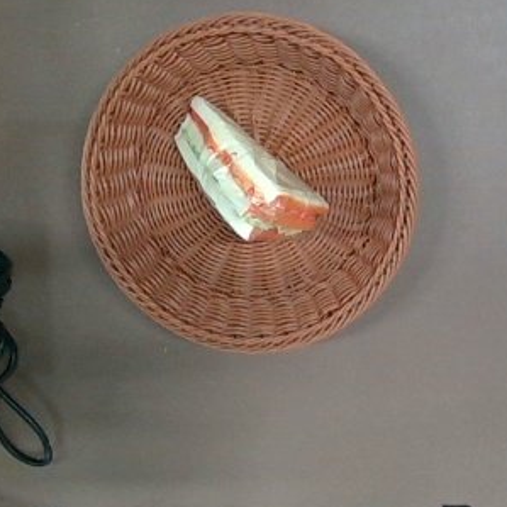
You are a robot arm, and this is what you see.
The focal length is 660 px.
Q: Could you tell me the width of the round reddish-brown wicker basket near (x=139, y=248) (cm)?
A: approximately 29.1 centimeters
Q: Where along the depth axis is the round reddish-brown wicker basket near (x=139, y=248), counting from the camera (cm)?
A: approximately 60.7 centimeters
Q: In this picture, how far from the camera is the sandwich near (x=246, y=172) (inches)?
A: approximately 20.3 inches
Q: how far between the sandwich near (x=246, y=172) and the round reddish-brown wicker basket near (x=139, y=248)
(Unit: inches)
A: approximately 6.2 inches
